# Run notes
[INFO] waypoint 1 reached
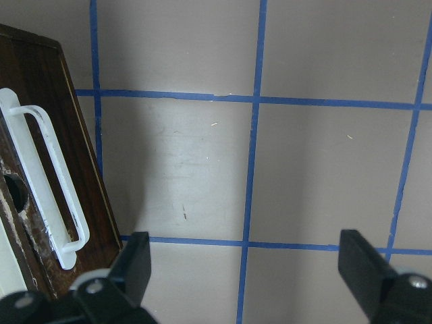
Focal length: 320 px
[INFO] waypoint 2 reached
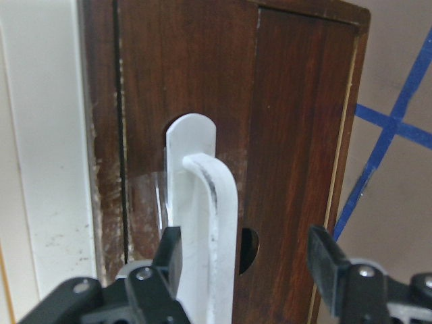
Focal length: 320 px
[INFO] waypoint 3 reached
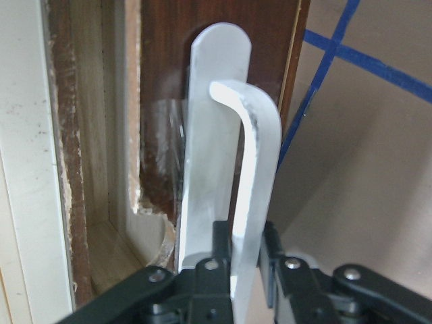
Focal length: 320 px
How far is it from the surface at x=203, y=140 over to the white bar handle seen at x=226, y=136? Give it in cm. 1.2 cm
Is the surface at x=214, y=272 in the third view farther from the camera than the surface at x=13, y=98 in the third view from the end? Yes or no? no
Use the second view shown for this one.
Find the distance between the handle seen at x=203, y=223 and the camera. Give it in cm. 18.2 cm
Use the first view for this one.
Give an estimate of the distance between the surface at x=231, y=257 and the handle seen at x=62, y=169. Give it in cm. 31.0 cm
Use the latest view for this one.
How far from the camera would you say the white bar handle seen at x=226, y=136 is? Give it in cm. 14.2 cm
